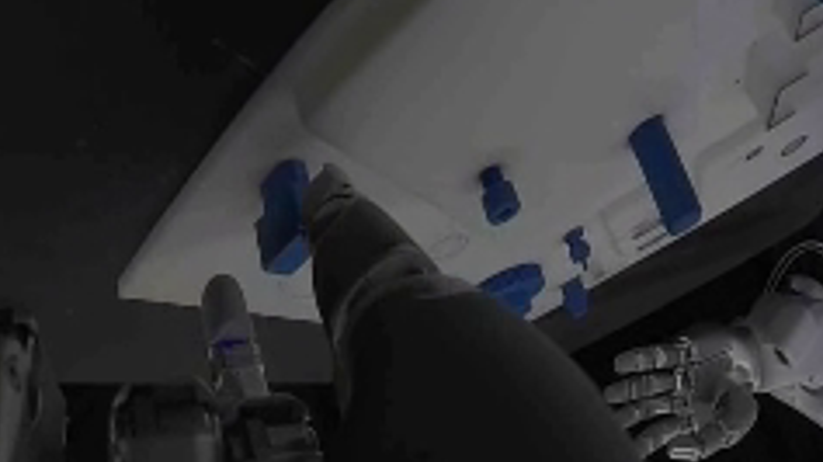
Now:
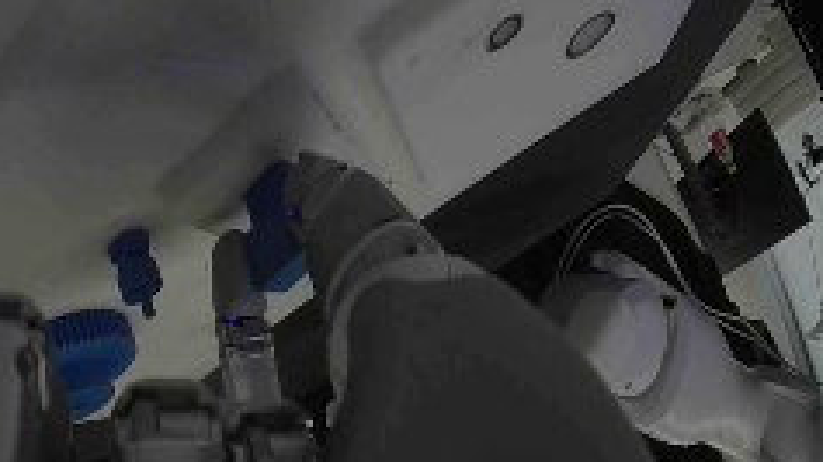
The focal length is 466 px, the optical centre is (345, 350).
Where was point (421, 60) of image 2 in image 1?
[718, 168]
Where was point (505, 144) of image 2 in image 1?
[740, 195]
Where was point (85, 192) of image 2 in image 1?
[581, 208]
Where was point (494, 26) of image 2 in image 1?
[749, 152]
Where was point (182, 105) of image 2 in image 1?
[631, 180]
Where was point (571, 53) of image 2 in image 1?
[782, 154]
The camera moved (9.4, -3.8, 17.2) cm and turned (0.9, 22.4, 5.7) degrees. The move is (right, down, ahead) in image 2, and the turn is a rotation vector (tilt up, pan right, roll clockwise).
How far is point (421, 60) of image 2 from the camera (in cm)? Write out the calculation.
In image 1: (718, 168)
Lens distortion: too large to triangulate
Estimated depth ≈ 12.0 cm
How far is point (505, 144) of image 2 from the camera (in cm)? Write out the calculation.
In image 1: (740, 195)
Lens distortion: too large to triangulate
Estimated depth ≈ 21.9 cm
